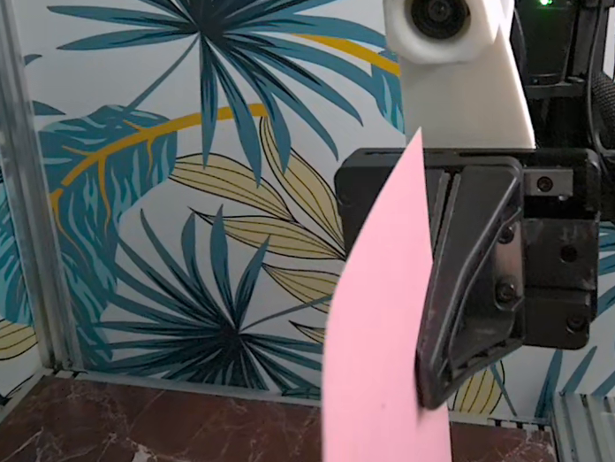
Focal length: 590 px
Operator: Which is nearer to the camera, would you say: the surface at (489, 61) or the surface at (254, 13)?
Robot: surface at (489, 61)
Operator: need distance the surface at (533, 416) to the surface at (322, 188)
(Unit: inches)
Robot: 17.7
Operator: Depth ordering question: the surface at (118, 57) in front of the surface at (351, 7) relative to the camera?
Robot: no
Operator: Give the depth of the surface at (322, 188) relative to the camera. (Unit: inches)
Robot: 30.9
Operator: What's the camera's distance to the surface at (533, 416)? (Unit: inches)
Robot: 33.8
